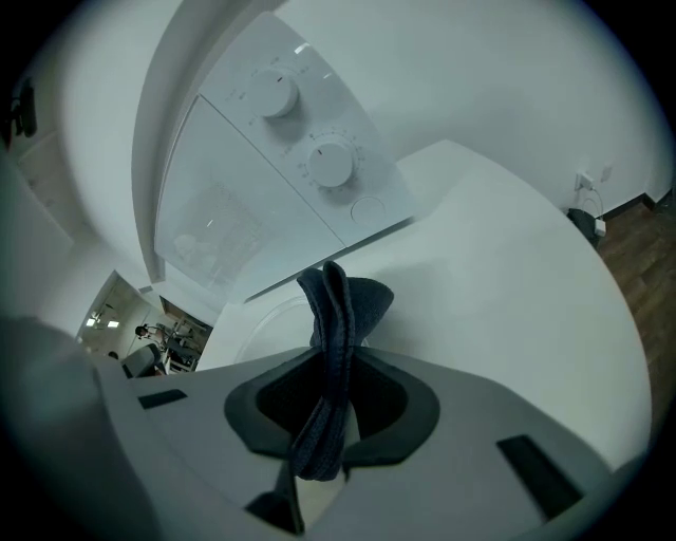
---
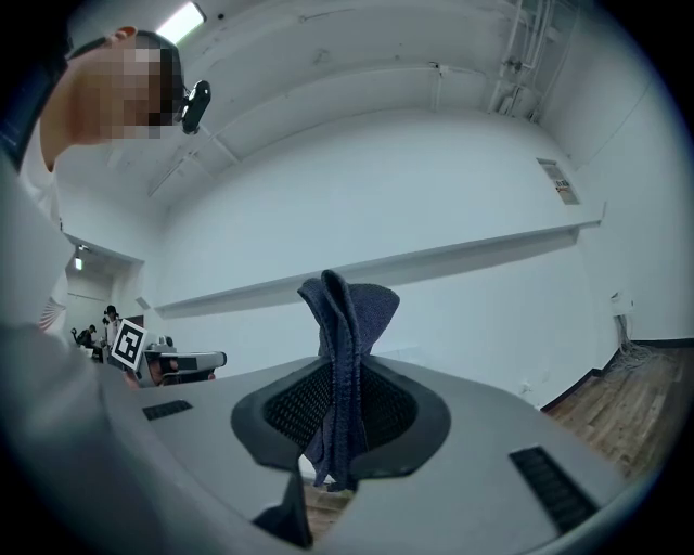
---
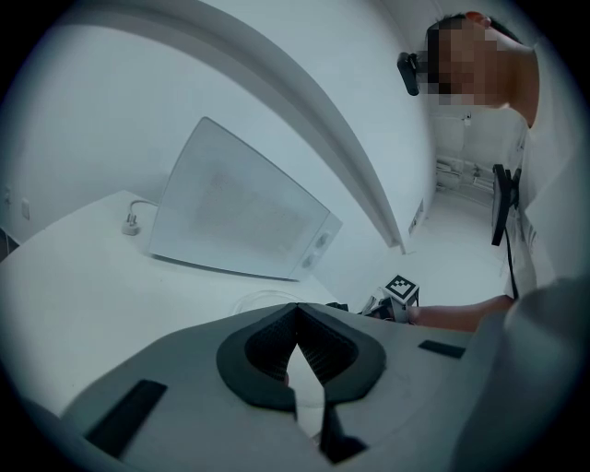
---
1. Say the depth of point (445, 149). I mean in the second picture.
105.0 cm
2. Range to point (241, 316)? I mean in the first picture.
36.3 cm
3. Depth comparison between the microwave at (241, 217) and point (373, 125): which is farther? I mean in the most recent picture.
point (373, 125)
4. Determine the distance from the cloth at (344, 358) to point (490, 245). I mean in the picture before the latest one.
139.9 cm
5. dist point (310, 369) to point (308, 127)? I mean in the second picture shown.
215.2 cm
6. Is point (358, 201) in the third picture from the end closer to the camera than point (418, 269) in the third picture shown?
yes
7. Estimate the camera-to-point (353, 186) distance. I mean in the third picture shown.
98.7 cm
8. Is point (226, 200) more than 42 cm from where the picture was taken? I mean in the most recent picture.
no
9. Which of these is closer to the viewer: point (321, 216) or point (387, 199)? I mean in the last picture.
point (321, 216)
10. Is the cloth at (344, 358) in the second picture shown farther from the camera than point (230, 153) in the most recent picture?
no
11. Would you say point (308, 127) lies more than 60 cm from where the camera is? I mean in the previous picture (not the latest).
yes
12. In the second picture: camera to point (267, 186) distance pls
131.2 cm
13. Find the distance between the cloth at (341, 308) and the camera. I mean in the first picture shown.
10.0 cm
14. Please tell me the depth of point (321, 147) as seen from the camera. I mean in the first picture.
10.8 cm
